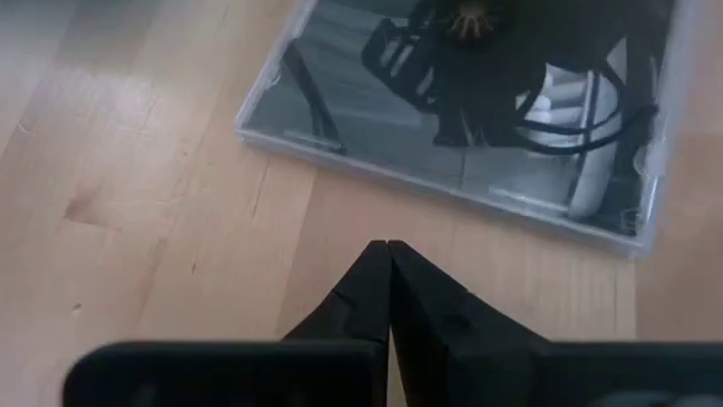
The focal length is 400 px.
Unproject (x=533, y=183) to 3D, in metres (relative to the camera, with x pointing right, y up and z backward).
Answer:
(0.048, 0.006, -0.112)

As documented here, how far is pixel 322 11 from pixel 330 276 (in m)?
0.098

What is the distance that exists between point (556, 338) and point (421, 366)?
45 mm

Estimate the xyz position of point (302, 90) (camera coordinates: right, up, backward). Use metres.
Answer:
(-0.020, 0.039, -0.136)

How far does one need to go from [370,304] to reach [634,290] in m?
0.073

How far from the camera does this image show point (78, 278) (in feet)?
0.424

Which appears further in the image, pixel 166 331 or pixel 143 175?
pixel 143 175

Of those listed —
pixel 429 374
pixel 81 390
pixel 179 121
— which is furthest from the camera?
pixel 179 121

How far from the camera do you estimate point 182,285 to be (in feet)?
0.399

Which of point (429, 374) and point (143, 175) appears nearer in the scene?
point (429, 374)

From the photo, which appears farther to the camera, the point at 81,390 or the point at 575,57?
the point at 575,57

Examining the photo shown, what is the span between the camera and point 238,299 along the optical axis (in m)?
0.117

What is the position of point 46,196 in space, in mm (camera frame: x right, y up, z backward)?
(-119, 3, -145)

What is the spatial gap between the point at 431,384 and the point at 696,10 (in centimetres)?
13.8

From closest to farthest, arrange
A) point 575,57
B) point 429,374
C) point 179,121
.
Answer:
1. point 429,374
2. point 575,57
3. point 179,121

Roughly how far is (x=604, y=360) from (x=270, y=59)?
0.458 ft

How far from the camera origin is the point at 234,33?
0.517 ft

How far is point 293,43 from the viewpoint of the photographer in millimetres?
145

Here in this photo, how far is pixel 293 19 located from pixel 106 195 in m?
0.095

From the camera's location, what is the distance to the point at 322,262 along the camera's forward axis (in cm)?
11.7

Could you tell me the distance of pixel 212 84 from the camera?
0.150m

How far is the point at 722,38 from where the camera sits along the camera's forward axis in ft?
0.391

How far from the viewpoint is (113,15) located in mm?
176
